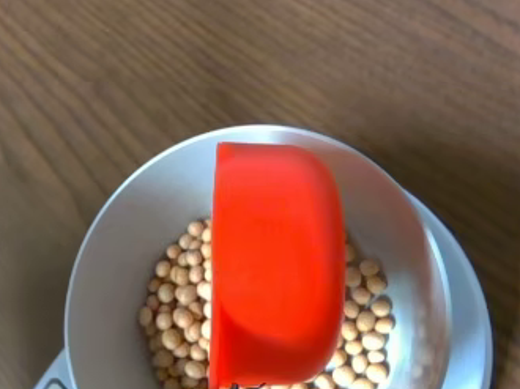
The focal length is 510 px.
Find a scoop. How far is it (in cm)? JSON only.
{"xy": [278, 210], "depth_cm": 9.9}
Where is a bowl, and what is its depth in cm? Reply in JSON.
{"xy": [163, 199], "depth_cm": 18.4}
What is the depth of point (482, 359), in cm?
16.9
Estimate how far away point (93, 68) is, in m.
0.30
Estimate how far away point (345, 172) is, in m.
0.15
